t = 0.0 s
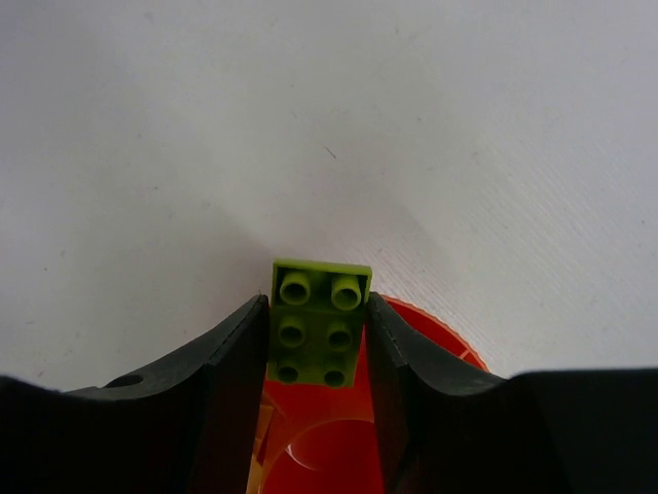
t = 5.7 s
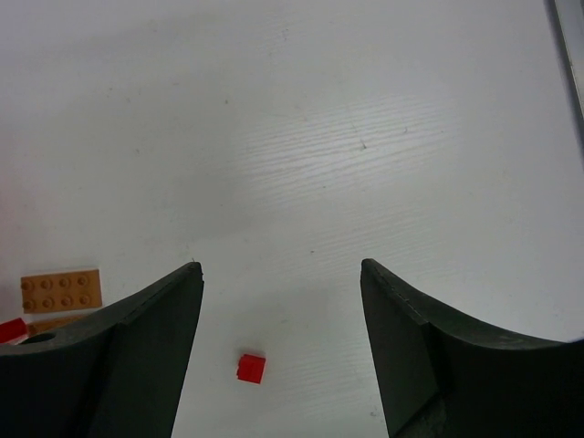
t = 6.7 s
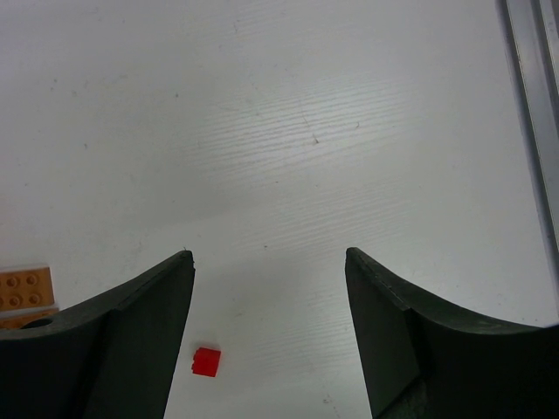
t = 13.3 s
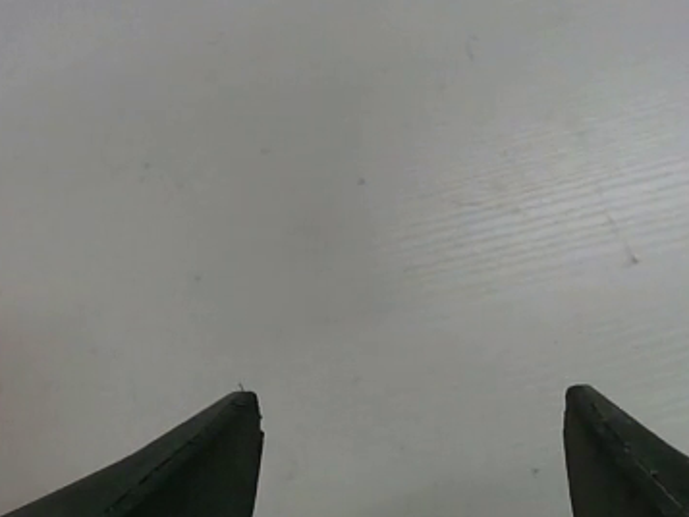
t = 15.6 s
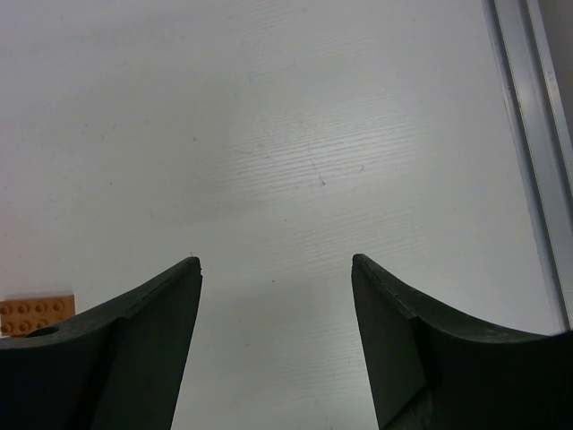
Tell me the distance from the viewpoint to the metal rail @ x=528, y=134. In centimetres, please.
Approx. 31.9 cm.
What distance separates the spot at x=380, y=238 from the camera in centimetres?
Approx. 32.0 cm.
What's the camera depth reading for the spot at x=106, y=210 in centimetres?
Approx. 32.4 cm.
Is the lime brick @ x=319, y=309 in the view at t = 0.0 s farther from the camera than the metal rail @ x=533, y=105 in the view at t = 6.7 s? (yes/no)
No.
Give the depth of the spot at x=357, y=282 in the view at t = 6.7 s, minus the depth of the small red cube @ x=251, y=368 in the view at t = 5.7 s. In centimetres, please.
-17.2 cm.
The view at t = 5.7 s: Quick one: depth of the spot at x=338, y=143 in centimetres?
Approx. 30.7 cm.
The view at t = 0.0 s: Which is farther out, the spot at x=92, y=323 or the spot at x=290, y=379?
The spot at x=92, y=323.
